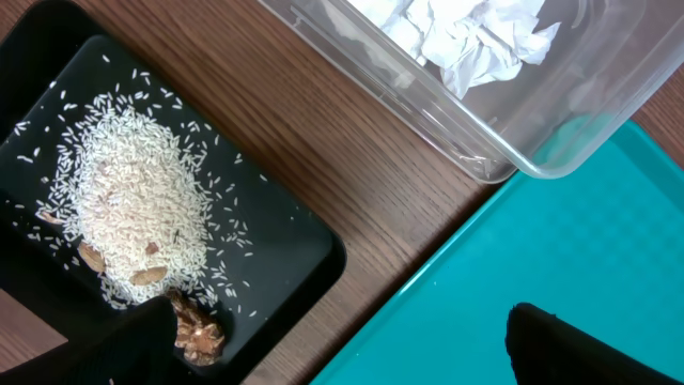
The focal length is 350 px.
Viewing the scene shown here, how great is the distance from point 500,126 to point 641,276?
184mm

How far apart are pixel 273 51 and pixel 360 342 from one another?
0.246 metres

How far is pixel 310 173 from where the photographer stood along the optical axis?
28.0cm

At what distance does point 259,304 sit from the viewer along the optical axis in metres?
0.288

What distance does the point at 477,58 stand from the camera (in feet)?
0.776

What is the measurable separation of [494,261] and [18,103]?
0.394m

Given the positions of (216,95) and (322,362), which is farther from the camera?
(322,362)

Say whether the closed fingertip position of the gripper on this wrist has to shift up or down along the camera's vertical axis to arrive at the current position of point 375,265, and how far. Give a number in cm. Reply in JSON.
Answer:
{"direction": "down", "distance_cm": 2.6}

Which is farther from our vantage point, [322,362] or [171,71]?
[322,362]

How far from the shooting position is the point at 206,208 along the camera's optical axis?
278mm

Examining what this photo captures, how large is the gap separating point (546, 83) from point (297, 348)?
0.294m

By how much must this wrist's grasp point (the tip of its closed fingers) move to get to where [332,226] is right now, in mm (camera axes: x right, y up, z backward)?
(-8, 7, -191)

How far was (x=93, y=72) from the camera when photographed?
0.263 meters

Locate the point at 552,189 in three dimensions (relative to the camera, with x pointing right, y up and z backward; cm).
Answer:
(17.3, 0.3, -28.5)

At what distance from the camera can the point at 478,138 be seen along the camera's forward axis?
0.880 ft

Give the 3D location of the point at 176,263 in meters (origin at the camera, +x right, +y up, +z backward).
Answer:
(-0.135, -0.056, -0.280)

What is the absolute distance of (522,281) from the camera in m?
0.292

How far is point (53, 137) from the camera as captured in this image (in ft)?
0.877

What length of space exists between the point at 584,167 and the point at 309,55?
9.53 inches

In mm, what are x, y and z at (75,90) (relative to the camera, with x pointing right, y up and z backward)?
(-206, 80, -264)

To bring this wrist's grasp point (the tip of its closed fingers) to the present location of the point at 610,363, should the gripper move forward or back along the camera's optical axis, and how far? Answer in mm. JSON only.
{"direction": "back", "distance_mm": 33}

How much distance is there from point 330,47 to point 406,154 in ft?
0.334

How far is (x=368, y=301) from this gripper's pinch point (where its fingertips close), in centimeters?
20.7

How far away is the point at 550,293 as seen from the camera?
29.4 cm
